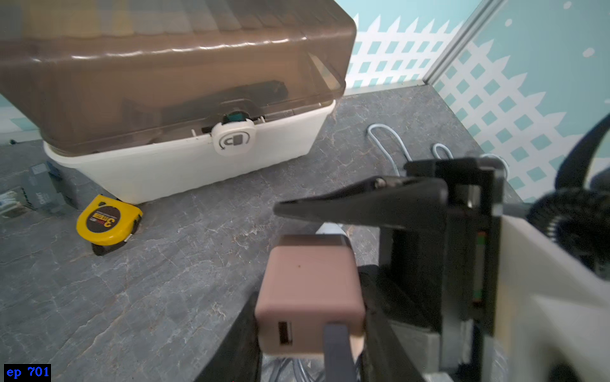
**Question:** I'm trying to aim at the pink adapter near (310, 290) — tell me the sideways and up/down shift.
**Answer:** 0.1 centimetres to the right and 1.9 centimetres up in the gripper's frame.

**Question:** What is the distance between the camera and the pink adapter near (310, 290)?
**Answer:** I'd estimate 8.0 centimetres.

